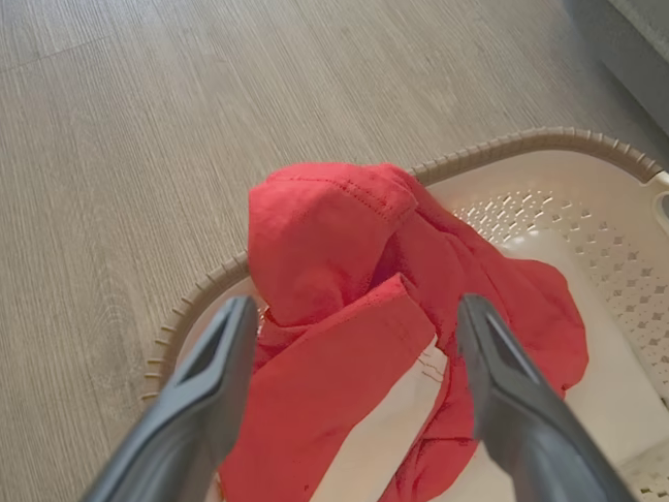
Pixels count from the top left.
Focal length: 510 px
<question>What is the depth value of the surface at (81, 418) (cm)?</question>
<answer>Approximately 38.5 cm.</answer>
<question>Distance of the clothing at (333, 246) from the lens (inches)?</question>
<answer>Approximately 10.3 in.</answer>
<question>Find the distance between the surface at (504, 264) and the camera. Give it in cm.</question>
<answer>Approximately 33.0 cm.</answer>
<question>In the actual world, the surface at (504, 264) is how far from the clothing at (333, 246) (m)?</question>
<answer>Approximately 0.132 m.</answer>
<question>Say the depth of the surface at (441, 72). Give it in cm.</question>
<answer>Approximately 49.4 cm.</answer>
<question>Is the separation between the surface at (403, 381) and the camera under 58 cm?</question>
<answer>Yep.</answer>
